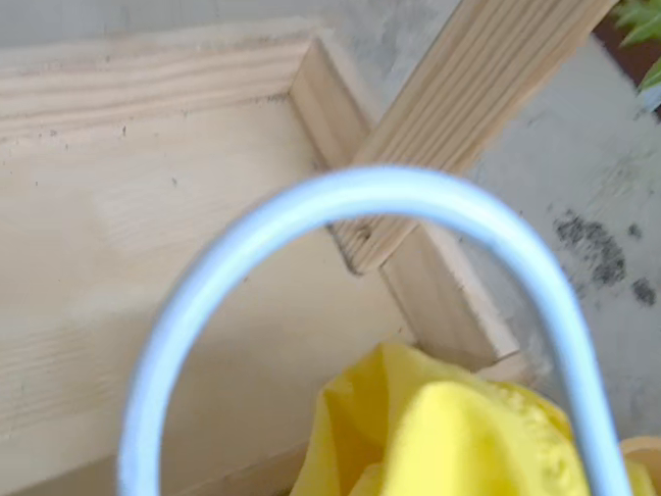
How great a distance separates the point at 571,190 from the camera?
53.4 centimetres

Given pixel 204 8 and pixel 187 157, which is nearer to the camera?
pixel 187 157

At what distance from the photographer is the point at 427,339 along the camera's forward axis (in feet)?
1.277

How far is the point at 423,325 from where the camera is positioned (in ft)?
1.280

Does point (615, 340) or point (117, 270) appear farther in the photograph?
point (615, 340)

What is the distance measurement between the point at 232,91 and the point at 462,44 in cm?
15.9

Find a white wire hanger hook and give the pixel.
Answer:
(369,186)

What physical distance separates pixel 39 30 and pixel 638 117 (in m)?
0.468

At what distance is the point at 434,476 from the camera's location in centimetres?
18.7

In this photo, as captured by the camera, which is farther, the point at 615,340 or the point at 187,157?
the point at 615,340

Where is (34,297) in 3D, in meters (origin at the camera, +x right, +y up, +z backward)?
(-0.145, -0.023, -0.316)

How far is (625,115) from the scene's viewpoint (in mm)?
611

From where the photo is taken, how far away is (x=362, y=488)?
192 mm

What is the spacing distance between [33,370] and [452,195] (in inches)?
10.66

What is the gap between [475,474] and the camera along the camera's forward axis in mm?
191

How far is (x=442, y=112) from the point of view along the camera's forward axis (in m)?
0.331

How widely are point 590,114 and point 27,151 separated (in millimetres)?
434

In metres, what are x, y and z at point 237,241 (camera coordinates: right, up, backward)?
(-0.010, 0.000, -0.070)
